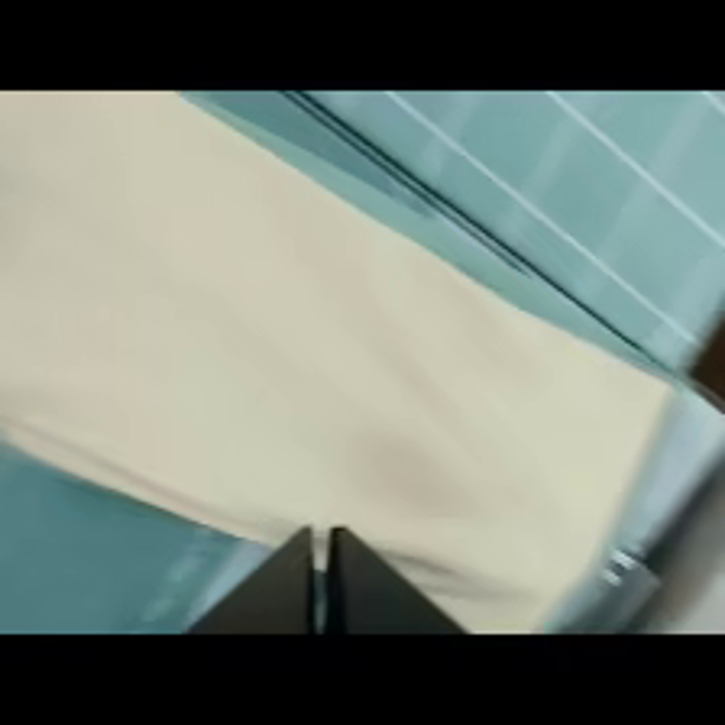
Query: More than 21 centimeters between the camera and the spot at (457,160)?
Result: Yes
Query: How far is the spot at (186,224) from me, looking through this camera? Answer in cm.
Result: Somewhere near 40.4 centimeters.
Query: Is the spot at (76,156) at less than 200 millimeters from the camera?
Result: No
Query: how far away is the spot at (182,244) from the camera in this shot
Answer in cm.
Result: 40.6 centimeters or so.
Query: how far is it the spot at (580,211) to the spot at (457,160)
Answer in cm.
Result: 8.3 centimeters
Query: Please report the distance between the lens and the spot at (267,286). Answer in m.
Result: 0.419 meters or so.
